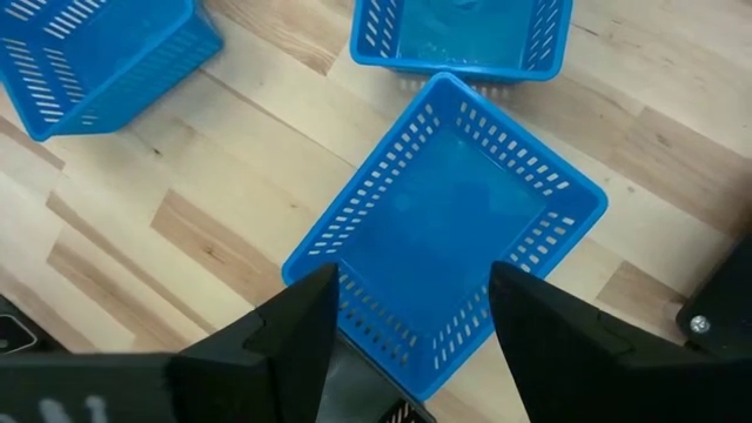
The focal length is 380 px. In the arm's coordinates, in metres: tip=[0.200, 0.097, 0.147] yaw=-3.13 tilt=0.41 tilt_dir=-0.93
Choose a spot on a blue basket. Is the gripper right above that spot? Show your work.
Blue basket: at (98, 54)
Where the gripper would land: (453, 231)
Gap right in the picture ≈ -0.295 m
Gap up in the picture ≈ 0.145 m
Picture right, in the arm's axes = (cos(yaw), sin(yaw)) = (cos(-3.13), sin(-3.13)) = (-1.000, -0.012)
Picture up, in the arm's axes = (-sin(yaw), cos(yaw)) = (0.012, -1.000)
Move = gap right × picture right + gap up × picture up = -0.295 × (-1.000, -0.012) + 0.145 × (0.012, -1.000) = (0.297, -0.141) m
New position = tip + move = (0.200, 0.097) + (0.297, -0.141) = (0.497, -0.044) m
Length of the move = √(0.297² + (-0.141)²) = 0.329 m
Lined up (within 0.02 m)? 0.329 ≥ 0.02, so no
